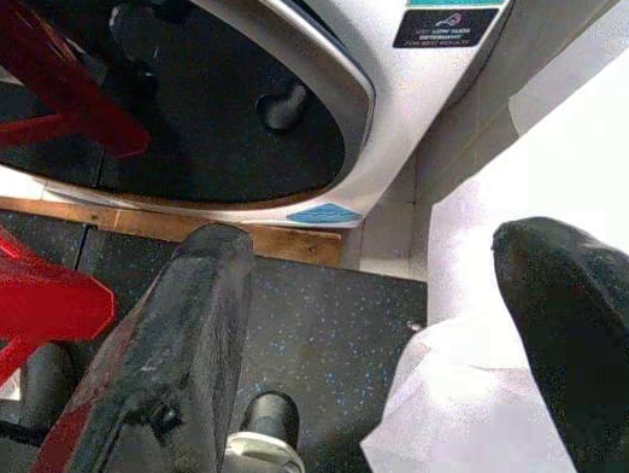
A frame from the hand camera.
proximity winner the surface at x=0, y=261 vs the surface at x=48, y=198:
the surface at x=0, y=261
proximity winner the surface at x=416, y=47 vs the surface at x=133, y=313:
the surface at x=133, y=313
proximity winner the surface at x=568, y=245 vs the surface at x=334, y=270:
the surface at x=568, y=245
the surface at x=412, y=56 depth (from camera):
10.3 in
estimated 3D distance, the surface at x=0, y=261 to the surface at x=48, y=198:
11.4 in
